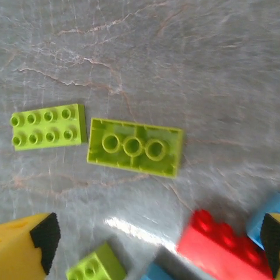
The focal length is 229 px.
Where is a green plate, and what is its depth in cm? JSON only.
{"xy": [46, 127], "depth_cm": 18.3}
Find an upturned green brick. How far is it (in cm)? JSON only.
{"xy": [136, 147], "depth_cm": 15.8}
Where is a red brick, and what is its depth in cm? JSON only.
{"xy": [226, 245], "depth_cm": 13.5}
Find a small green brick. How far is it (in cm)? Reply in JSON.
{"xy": [95, 268], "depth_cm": 16.5}
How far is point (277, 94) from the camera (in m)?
0.152
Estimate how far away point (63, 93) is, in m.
0.190
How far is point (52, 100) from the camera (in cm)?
19.2
